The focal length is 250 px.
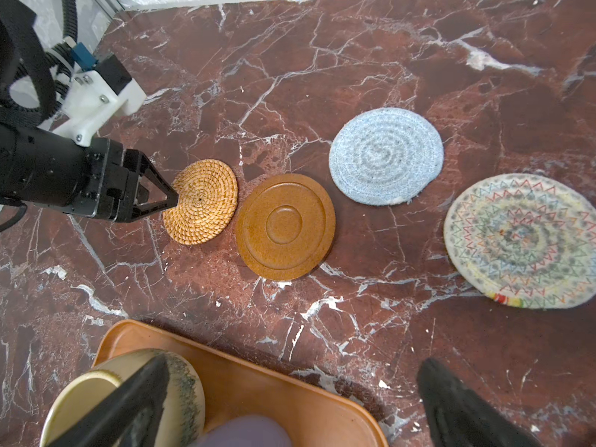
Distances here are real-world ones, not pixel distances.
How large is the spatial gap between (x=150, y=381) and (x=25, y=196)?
204 millimetres

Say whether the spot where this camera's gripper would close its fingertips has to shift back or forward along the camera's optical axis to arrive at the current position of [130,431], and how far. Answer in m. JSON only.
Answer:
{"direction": "back", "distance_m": 0.022}

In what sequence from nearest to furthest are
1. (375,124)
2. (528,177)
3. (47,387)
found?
(528,177) < (375,124) < (47,387)

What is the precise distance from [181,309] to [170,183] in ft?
0.523

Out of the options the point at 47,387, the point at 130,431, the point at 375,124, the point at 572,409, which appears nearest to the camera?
the point at 130,431

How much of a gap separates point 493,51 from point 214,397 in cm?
42.8

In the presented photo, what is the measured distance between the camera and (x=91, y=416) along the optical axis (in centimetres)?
6.3

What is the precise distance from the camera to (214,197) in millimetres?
303

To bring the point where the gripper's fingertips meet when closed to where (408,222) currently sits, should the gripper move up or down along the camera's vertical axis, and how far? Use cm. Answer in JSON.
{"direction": "up", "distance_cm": 5.2}

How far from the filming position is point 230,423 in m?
0.195

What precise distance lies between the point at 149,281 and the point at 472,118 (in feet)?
1.278

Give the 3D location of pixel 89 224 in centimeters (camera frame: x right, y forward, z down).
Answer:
(-30.4, 35.6, 0.1)

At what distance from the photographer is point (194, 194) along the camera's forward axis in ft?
1.026

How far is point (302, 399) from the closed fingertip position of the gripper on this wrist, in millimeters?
153

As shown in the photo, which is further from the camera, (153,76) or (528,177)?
(153,76)

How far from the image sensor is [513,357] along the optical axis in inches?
7.58

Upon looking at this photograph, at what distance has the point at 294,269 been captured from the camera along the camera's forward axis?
24.6 centimetres

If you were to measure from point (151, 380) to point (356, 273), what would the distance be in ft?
0.620

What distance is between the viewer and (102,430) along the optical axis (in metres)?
0.060

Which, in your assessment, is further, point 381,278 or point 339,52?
point 339,52

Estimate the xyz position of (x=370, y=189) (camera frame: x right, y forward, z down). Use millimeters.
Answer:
(71, 254, -31)

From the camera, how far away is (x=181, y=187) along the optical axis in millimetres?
322

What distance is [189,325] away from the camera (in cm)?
26.9

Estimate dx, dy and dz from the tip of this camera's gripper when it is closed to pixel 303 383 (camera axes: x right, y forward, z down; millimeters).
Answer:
(8, 117, 75)

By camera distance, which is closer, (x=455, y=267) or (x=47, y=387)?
(x=455, y=267)

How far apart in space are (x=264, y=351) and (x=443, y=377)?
191 mm

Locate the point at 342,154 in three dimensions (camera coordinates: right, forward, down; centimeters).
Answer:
(4.7, 27.4, -6.9)
